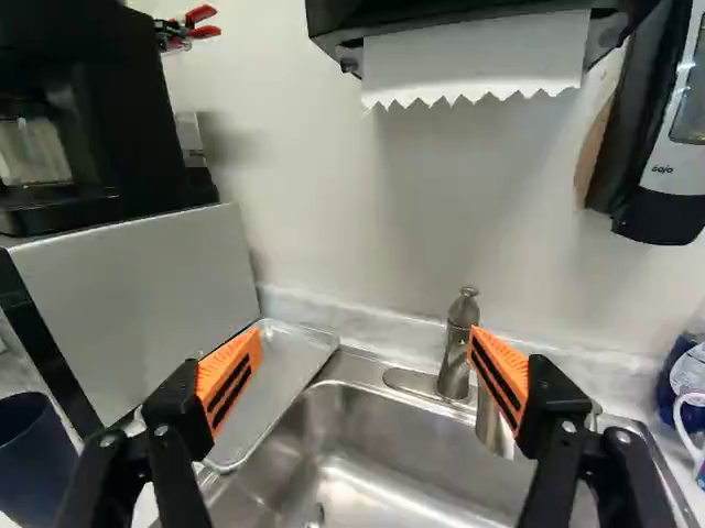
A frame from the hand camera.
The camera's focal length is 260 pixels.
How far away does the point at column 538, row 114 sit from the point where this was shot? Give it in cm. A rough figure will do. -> 37 cm
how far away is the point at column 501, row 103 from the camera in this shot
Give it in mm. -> 380 mm
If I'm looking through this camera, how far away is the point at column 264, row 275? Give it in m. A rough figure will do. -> 0.69 m
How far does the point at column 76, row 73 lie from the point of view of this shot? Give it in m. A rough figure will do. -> 0.32 m
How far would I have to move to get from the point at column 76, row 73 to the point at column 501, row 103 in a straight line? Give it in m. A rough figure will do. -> 0.58 m
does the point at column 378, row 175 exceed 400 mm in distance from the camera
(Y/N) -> Y
